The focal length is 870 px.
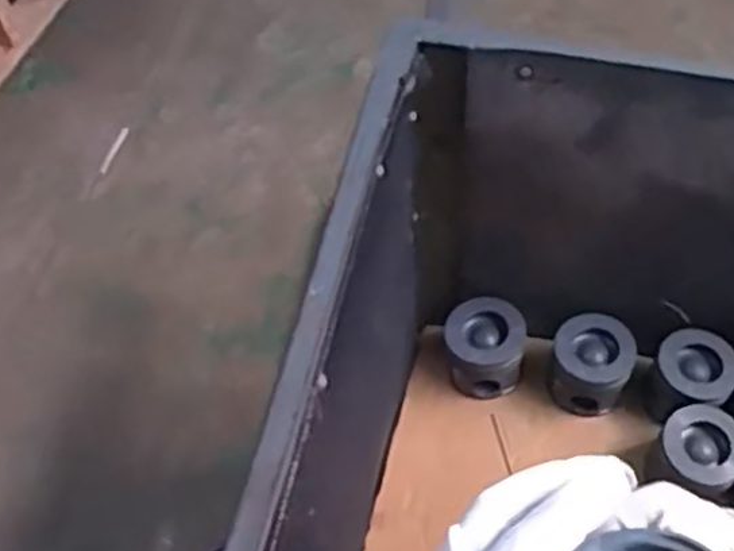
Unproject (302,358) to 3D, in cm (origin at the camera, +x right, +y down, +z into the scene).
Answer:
(-3.6, 5.0, 52.3)

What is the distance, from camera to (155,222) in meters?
1.52

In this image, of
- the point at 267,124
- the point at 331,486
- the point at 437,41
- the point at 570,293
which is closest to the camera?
the point at 437,41

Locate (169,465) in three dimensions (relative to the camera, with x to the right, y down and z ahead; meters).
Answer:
(-0.253, 0.248, 1.163)

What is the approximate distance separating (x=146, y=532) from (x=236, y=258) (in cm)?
48.1

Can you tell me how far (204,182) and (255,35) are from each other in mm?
354

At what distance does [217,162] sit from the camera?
4.809ft

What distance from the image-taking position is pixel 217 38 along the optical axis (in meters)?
1.75

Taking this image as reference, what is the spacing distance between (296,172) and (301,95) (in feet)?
0.72

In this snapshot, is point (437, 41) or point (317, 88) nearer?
point (437, 41)

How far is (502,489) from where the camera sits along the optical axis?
323 millimetres

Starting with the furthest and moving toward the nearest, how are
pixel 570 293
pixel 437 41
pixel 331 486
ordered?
pixel 570 293
pixel 331 486
pixel 437 41

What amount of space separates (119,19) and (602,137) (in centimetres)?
131.8

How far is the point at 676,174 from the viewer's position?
2.417 feet

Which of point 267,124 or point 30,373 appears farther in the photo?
point 267,124

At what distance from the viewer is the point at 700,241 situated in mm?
792

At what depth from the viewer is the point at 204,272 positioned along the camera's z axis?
1425mm

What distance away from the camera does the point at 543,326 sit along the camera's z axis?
0.96 metres

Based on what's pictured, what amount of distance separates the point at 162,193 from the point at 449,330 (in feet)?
2.39

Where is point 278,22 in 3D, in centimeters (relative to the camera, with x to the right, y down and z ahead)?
(-15.6, -46.5, 169.9)

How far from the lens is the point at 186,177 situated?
1.46 m

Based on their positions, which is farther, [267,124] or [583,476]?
[267,124]

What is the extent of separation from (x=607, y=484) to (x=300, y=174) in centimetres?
126.7
